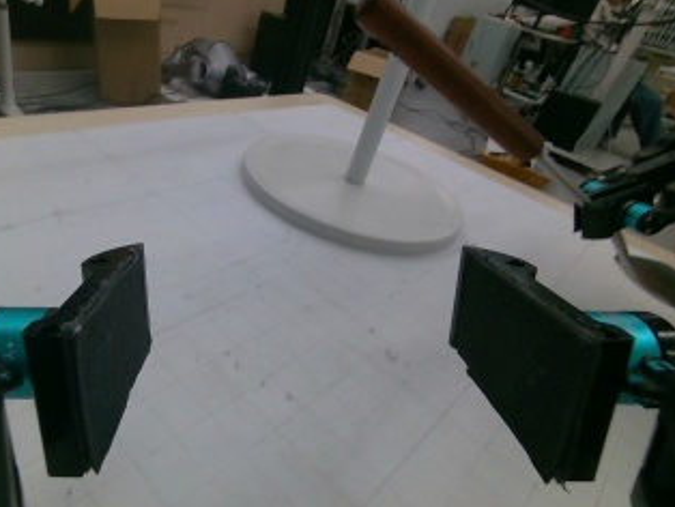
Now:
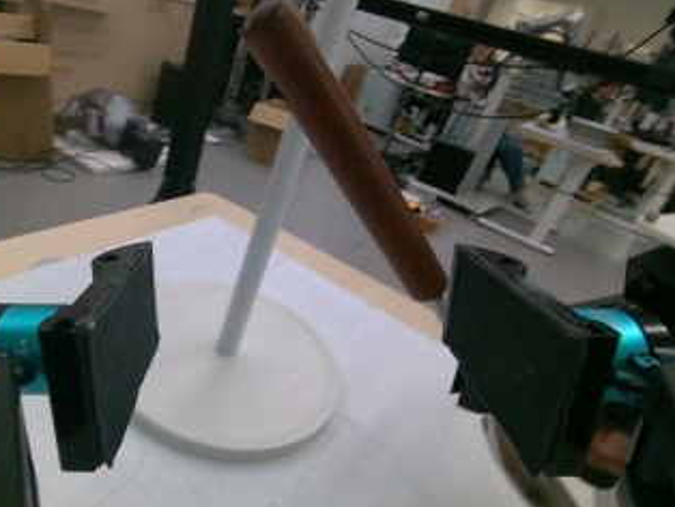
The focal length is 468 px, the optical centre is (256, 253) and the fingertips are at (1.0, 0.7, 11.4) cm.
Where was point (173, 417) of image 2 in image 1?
[309, 210]
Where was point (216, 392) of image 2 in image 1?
[347, 203]
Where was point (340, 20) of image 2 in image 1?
out of view
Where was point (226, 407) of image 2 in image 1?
[359, 212]
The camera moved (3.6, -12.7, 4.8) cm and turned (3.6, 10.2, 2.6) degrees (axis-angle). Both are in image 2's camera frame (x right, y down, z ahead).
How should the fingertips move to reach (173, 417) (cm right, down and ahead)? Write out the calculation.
Same point in image 1: (309, 210)
Lens distortion: small
With the camera's turn undone = (309, 210) rotated by (-3.6, -10.2, -2.6) degrees = (224, 239)
Disparity in y = 239 − 417 = -178 px
Pixels from centre = 239 − 253 = -14 px
Depth = (focal length × move down − pixels from centre × move ahead) ÷ disparity = (468 × (-12.7) − (-14) × 4.8) ÷ (-178) = (-5943.6 − (-67.2)) ÷ (-178) = -5876.4 ÷ (-178) = 33.0 cm
Right of the camera = (x − centre x) × depth ÷ focal length = (173 − 256) × 33.0 ÷ 468 = -5.9 cm
Down from the camera = (y − centre y) × depth ÷ focal length = (417 − 253) × 33.0 ÷ 468 = 11.6 cm
From the fingertips = (right, down, depth) − fingertips = (-5.9, 11.6, 33.0) − (1.0, 0.7, 11.4) = (-6.9, 10.9, 21.6) cm
Between the fingers? no
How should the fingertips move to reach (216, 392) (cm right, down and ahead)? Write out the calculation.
Same point in image 1: (347, 203)
Lens distortion: small
With the camera's turn undone = (347, 203) rotated by (-3.6, -10.2, -2.6) degrees = (261, 231)
Disparity in y = 231 − 392 = -161 px
Pixels from centre = 231 − 253 = -22 px
Depth = (focal length × move down − pixels from centre × move ahead) ÷ disparity = (468 × (-12.7) − (-22) × 4.8) ÷ (-161) = (-5943.6 − (-105.6)) ÷ (-161) = -5838 ÷ (-161) = 36.3 cm
Right of the camera = (x − centre x) × depth ÷ focal length = (216 − 256) × 36.3 ÷ 468 = -3.1 cm
Down from the camera = (y − centre y) × depth ÷ focal length = (392 − 253) × 36.3 ÷ 468 = 10.8 cm
From the fingertips = (right, down, depth) − fingertips = (-3.1, 10.8, 36.3) − (1.0, 0.7, 11.4) = (-4.1, 10.1, 24.9) cm
Between the fingers? no
